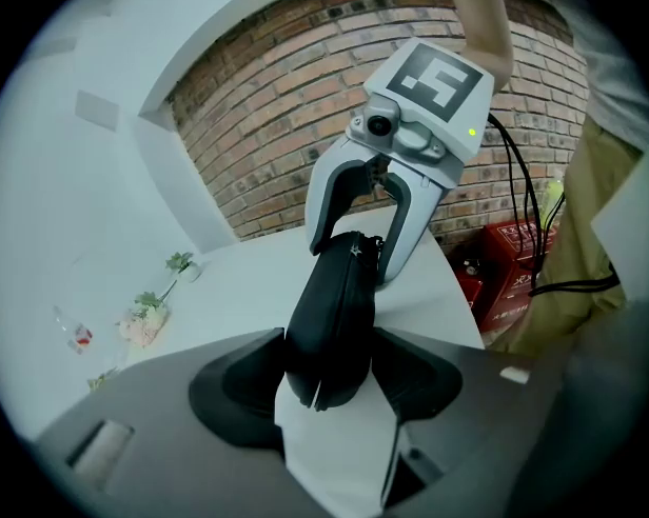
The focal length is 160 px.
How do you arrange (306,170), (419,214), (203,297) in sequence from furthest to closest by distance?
1. (306,170)
2. (203,297)
3. (419,214)

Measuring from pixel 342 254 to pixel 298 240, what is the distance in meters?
0.216

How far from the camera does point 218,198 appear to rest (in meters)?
0.607

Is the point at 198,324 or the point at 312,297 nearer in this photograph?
the point at 312,297

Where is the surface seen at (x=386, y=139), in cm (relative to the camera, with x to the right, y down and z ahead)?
(4.8, -9.4, 10.1)

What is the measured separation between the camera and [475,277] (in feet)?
1.358

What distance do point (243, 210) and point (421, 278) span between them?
27.21 inches

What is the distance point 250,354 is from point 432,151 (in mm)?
175

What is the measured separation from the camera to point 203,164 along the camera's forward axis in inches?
20.13

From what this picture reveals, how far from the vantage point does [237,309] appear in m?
0.228

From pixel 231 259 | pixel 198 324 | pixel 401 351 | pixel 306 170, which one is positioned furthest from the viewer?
pixel 306 170

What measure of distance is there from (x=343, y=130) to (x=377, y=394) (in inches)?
21.76

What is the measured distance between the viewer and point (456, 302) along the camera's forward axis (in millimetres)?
122

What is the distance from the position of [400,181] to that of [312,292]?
4.36 inches

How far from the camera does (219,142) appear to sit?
0.447 metres

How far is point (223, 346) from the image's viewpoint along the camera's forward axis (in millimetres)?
69

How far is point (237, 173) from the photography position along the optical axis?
52.0 centimetres

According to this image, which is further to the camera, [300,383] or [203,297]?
[203,297]

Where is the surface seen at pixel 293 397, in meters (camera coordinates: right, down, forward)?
(-0.028, 0.122, 0.114)

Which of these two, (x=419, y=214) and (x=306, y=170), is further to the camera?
(x=306, y=170)

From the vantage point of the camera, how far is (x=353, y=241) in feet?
0.441

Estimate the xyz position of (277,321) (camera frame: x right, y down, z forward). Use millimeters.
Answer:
(-58, 78, 187)

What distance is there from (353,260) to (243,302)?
0.657ft
